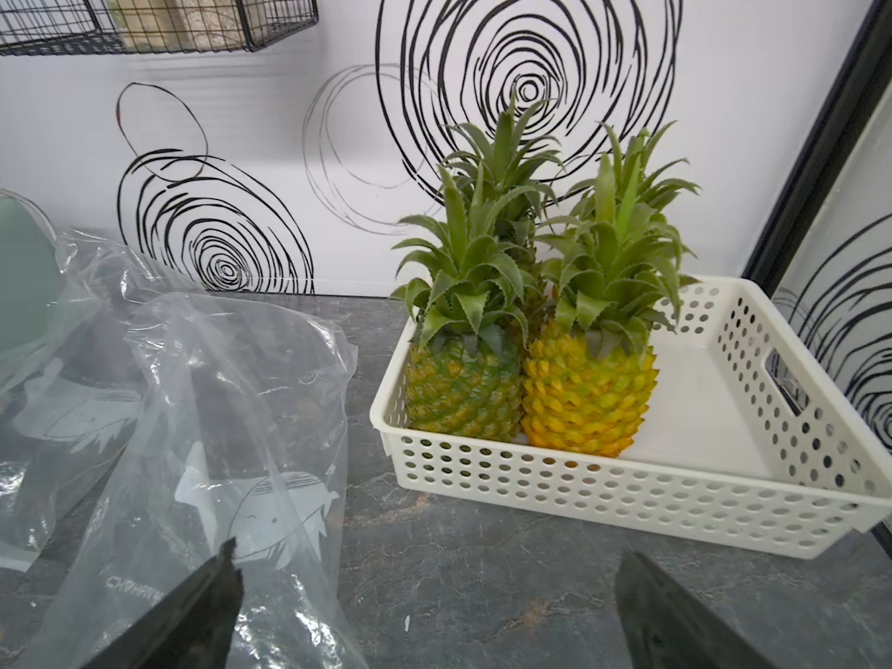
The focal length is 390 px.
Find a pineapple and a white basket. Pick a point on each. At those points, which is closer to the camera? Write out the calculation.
Pineapple: at (465, 359), depth ≈ 27.0 cm
White basket: at (816, 493), depth ≈ 23.1 cm
Compare the depths: 23.1 < 27.0
Closer: white basket
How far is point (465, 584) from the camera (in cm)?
28.2
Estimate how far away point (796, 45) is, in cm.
37.8
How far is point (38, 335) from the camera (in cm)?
49.6
